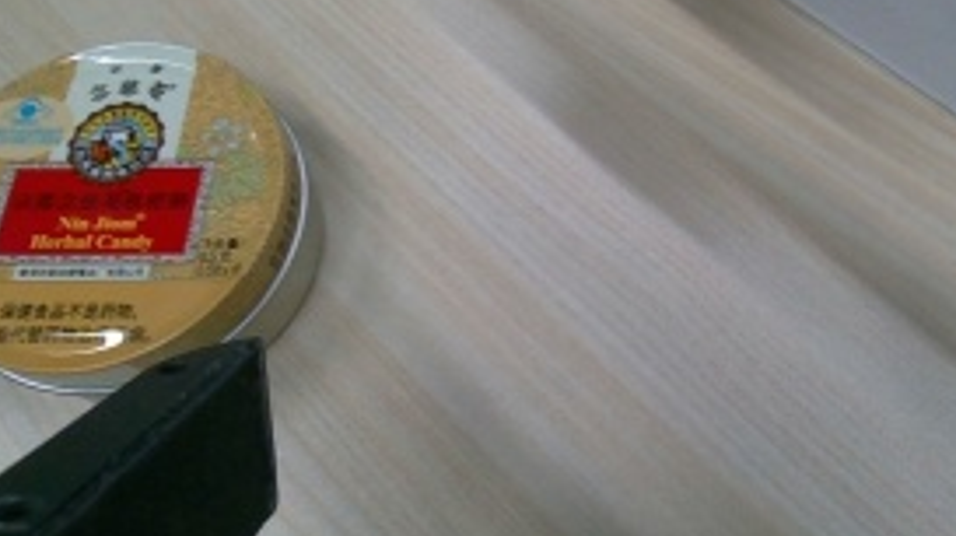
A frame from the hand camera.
Judging from the image, the red label is about 1.4 inches long.
Along the camera's viewing axis, the round gold candy tin is 5.4 inches out.
Seen from the camera, the red label lies at a depth of 5.4 inches.
